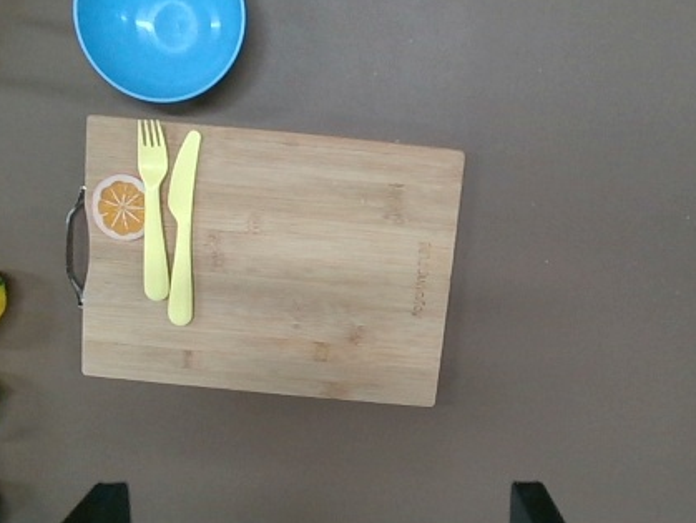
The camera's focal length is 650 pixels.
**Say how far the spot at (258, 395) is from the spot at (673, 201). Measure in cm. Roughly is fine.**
About 43cm.

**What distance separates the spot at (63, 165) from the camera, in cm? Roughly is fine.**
Roughly 58cm from the viewpoint.

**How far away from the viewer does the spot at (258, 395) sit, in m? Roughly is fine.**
Close to 0.62m.

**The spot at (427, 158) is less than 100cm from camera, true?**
yes

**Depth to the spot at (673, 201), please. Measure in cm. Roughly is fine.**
Around 58cm.

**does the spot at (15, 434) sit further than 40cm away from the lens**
yes

